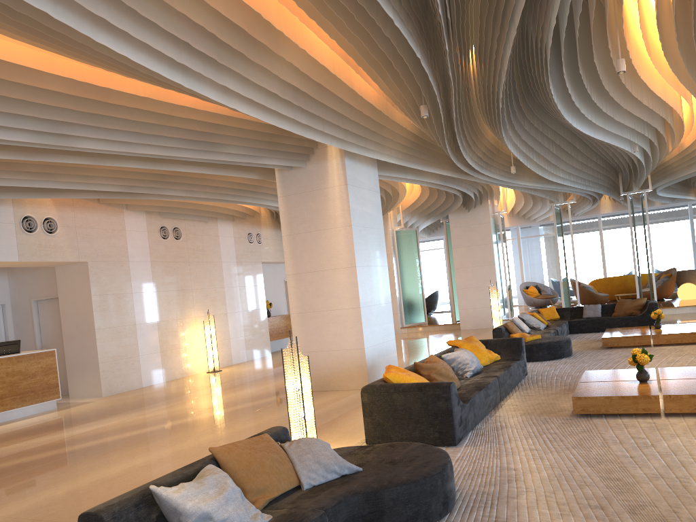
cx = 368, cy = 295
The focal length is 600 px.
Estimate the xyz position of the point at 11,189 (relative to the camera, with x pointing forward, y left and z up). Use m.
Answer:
(9.33, 5.54, 1.65)

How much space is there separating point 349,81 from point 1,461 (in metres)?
5.92

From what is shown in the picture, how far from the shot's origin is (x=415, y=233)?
788 inches

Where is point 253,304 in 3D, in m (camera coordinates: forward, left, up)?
(16.16, 3.10, -0.24)

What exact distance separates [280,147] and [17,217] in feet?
16.2

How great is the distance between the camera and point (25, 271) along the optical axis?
40.9 feet

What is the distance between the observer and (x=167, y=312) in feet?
43.4

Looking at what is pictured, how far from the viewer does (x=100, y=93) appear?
6.52 metres

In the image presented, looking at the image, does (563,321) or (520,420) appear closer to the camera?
(520,420)

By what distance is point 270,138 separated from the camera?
28.1 feet

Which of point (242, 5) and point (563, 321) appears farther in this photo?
point (563, 321)

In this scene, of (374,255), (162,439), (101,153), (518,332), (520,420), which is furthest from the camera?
(518,332)

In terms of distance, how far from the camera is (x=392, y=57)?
5.87 m

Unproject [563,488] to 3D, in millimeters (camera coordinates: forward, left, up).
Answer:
(4101, -1322, -1310)

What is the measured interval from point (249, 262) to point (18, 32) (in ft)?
37.4

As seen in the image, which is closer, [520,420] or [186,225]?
[520,420]

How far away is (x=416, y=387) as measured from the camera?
5.50 m

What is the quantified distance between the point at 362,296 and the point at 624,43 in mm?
5064

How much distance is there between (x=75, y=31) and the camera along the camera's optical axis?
4.51 m

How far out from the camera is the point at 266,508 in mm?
3474

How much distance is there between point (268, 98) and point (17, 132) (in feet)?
9.00

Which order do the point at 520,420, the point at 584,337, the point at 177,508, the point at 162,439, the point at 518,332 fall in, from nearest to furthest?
the point at 177,508 → the point at 520,420 → the point at 162,439 → the point at 518,332 → the point at 584,337

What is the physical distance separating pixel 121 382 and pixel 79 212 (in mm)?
3374
